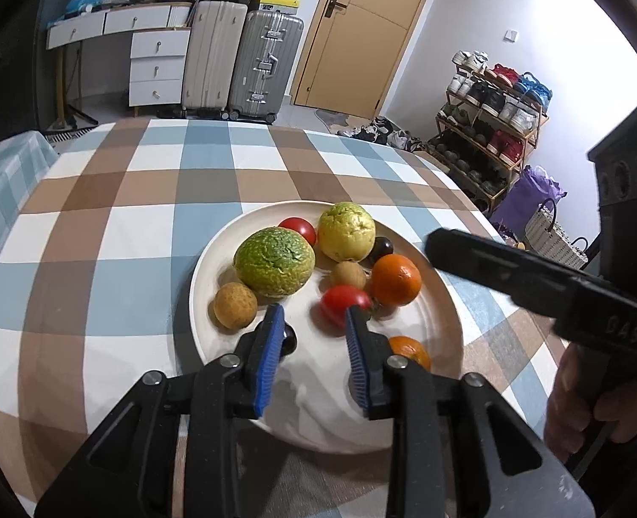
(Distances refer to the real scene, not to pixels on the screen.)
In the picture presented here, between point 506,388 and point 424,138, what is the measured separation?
88.77 inches

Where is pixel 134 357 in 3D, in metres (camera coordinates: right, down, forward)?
(-0.111, 0.062, 0.123)

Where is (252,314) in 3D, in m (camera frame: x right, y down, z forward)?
(-0.039, 0.033, 0.150)

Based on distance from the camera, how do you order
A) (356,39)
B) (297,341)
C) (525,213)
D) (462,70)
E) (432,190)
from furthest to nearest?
(356,39) > (462,70) > (525,213) > (432,190) > (297,341)

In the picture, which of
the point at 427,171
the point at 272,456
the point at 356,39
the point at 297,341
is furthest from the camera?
the point at 356,39

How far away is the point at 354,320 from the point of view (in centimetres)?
10.6

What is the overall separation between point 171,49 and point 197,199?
1463mm

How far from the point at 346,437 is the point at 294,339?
0.223ft

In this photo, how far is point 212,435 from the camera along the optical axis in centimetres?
4.9

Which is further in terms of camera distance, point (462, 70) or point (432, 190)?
point (462, 70)

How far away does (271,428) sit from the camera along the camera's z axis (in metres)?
0.104

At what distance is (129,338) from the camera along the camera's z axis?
128 mm

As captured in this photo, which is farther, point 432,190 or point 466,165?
point 466,165

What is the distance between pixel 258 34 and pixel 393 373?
1.650 m

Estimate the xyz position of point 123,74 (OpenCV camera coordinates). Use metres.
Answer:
(-1.447, -1.336, 1.146)

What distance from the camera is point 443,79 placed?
1623mm

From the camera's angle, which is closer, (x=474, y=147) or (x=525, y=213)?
(x=525, y=213)

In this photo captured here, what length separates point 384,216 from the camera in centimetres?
30.4

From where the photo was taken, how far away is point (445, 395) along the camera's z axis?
6.5 cm

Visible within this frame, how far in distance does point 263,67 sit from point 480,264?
1.635 m

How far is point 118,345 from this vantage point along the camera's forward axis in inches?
4.80

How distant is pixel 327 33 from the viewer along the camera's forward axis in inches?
60.01

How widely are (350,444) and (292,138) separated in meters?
0.396
